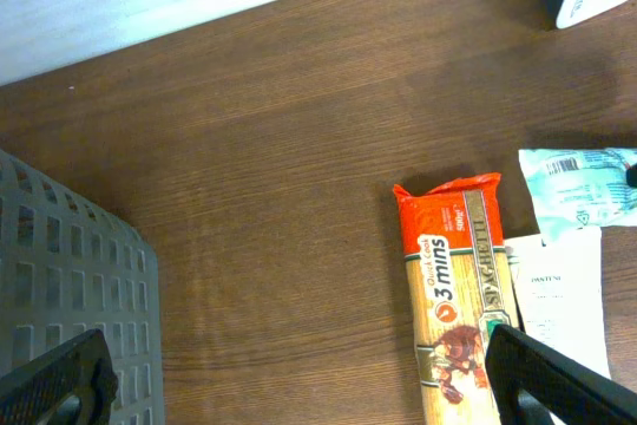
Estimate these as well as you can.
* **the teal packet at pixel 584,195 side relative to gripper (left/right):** right
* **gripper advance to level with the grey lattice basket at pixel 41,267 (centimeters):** 12.3
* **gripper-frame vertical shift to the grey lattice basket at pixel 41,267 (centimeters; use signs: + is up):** -5.9
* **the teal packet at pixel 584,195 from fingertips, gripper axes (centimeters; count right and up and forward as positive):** [23.8, -5.4, 22.2]
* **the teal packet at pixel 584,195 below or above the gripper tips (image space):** above
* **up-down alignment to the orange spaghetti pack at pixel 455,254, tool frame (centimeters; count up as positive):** -10.0
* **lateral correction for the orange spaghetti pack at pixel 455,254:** right
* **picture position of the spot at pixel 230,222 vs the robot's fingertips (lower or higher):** higher
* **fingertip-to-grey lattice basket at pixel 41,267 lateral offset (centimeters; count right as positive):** -15.7
